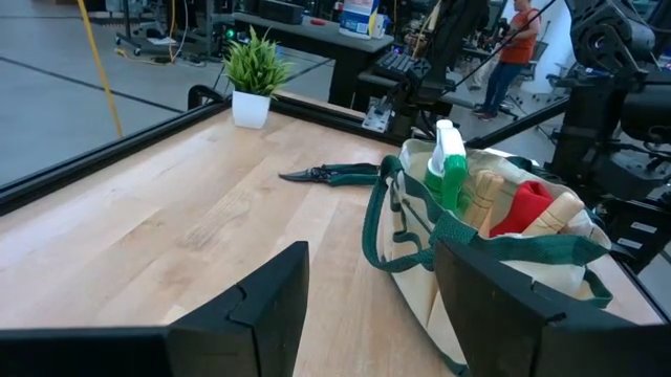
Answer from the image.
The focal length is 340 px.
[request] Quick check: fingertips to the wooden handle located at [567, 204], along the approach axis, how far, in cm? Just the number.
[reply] 12.8
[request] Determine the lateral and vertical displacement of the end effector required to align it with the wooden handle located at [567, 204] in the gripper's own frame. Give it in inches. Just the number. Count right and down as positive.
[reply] [6.1, 1.4]
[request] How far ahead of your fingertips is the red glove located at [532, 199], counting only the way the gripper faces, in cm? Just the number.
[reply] 17.8
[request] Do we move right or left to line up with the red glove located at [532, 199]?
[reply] right
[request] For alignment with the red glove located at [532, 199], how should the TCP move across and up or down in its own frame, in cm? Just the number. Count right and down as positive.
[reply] [15.7, 5.1]
